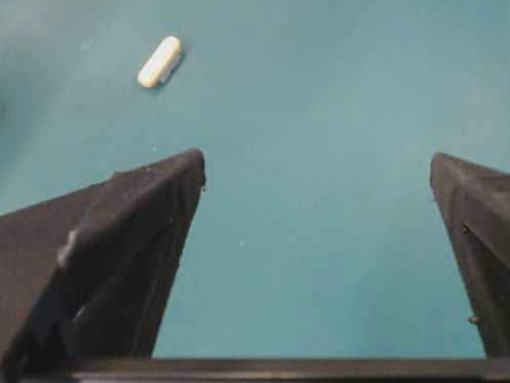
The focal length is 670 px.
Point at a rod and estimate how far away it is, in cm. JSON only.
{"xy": [160, 61], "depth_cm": 29.1}
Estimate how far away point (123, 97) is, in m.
0.290
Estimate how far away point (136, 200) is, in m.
0.115
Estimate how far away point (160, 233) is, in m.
0.131
